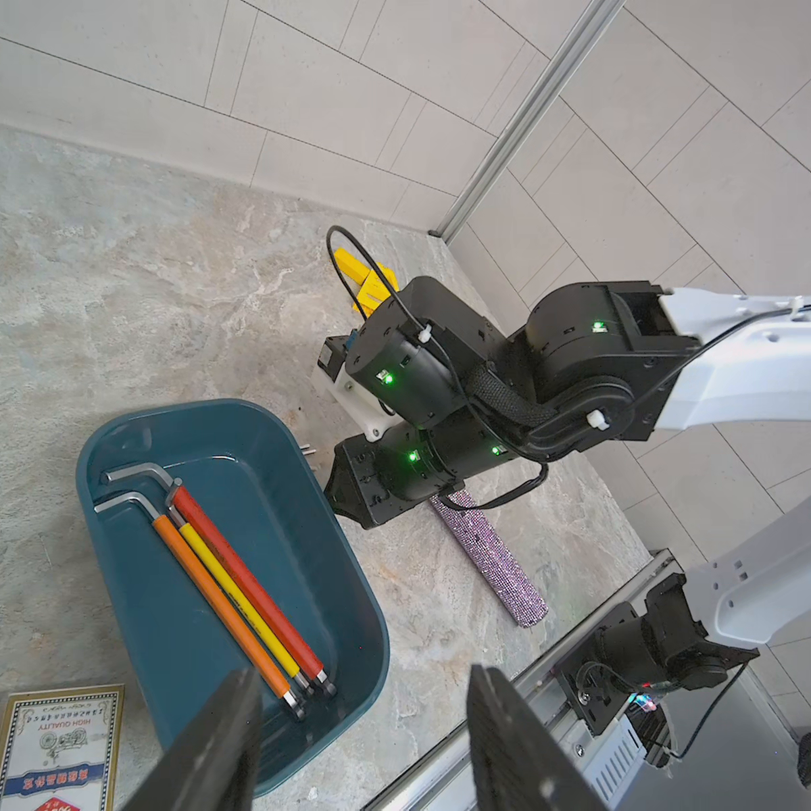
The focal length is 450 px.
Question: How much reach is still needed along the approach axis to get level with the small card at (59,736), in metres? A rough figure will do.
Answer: About 0.09 metres along the axis.

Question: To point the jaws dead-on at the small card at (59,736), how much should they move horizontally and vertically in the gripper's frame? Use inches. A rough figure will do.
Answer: It's 7 inches left and 7 inches down in the gripper's frame.

